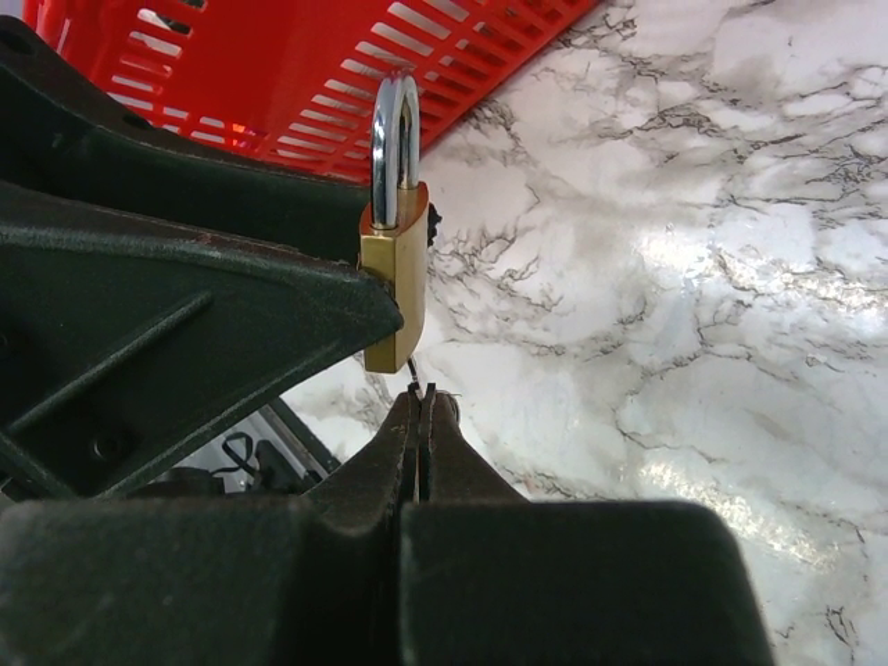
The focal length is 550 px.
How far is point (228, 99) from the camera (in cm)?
31.2
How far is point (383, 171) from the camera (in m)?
0.096
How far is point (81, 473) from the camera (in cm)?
11.2
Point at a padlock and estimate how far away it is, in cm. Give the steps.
Pixel: (396, 214)
Opposite edges: (394, 75), (394, 371)
Span in the image = 371 - 75 = 296 px
Physical span ~ 5.7 cm
Depth = focal length * physical span / span in the image = 550 * 5.7 / 296 = 10.6 cm
